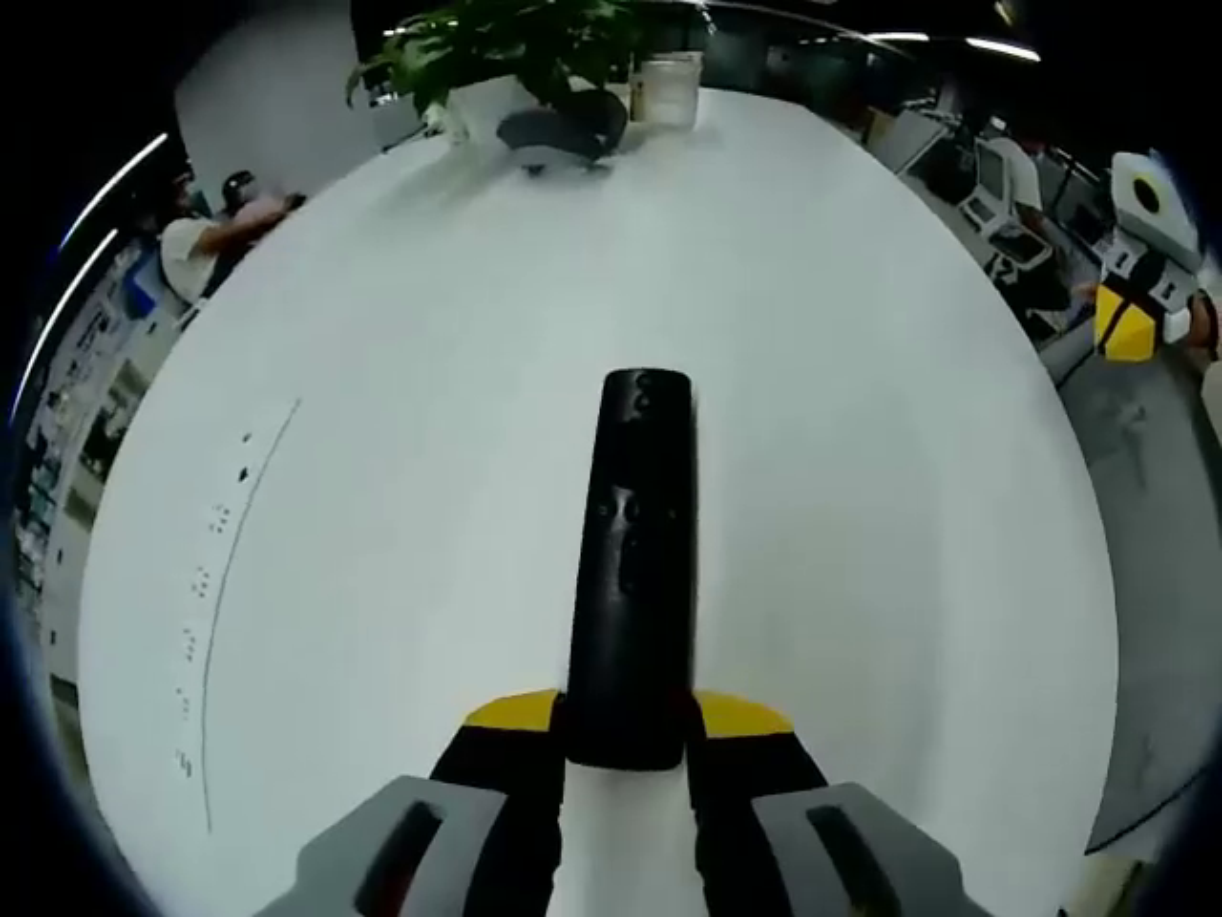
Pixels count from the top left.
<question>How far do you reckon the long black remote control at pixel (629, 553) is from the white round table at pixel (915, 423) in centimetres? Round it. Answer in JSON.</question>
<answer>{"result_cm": 17}</answer>
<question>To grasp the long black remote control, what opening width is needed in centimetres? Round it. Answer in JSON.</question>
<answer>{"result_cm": 4}</answer>
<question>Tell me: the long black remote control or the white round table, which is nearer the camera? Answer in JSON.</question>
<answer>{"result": "long black remote control"}</answer>
